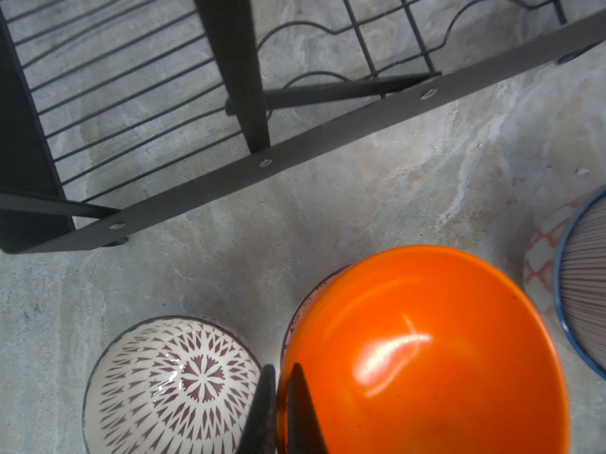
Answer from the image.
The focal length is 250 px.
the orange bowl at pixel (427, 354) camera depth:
5 inches.
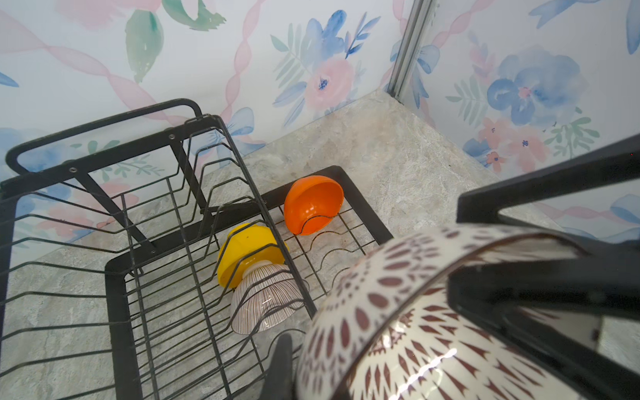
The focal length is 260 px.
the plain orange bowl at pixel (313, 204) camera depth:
18 inches.
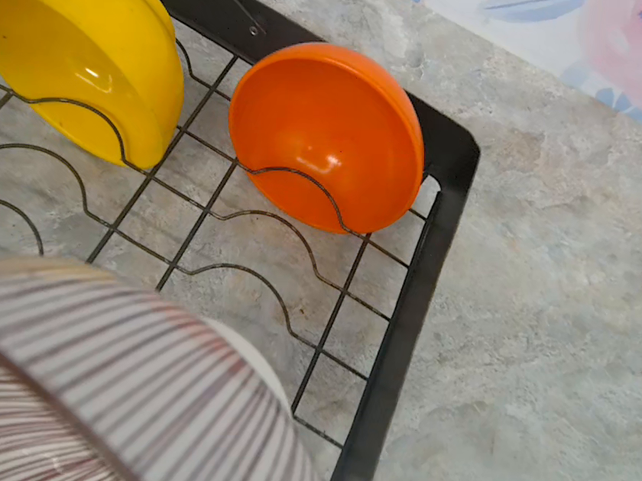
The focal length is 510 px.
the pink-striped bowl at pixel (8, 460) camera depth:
5 inches.
